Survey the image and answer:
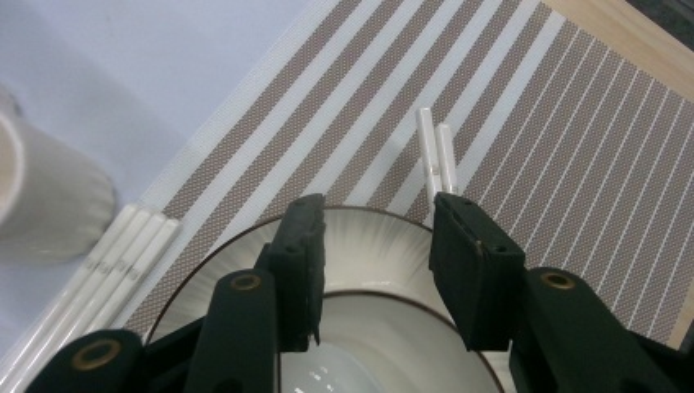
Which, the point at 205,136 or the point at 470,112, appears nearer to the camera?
the point at 205,136

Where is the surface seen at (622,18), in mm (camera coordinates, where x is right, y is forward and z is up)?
(206, 263, 133)

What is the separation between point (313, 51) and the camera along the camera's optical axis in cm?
22.8

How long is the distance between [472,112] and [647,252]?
0.143 meters

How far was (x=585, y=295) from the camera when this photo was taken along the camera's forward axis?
64 millimetres

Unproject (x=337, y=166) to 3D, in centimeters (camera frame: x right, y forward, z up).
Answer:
(-0.5, 21.4, 1.8)

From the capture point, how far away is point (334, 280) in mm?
196

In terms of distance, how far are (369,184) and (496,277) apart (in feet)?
0.478

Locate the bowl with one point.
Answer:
(385, 351)

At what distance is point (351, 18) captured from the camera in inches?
9.31

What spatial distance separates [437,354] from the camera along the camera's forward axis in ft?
0.481

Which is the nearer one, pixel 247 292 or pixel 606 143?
pixel 247 292

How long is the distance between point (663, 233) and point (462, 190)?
0.138 m

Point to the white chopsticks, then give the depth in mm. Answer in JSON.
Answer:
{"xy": [436, 151], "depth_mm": 212}

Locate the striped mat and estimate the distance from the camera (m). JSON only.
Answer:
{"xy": [491, 99], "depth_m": 0.236}

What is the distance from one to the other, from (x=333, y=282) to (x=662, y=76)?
0.278 meters

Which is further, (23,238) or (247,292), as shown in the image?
(23,238)

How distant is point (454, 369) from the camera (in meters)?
0.144

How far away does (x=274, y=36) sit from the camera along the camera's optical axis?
0.227 meters

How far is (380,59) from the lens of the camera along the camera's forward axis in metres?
0.233
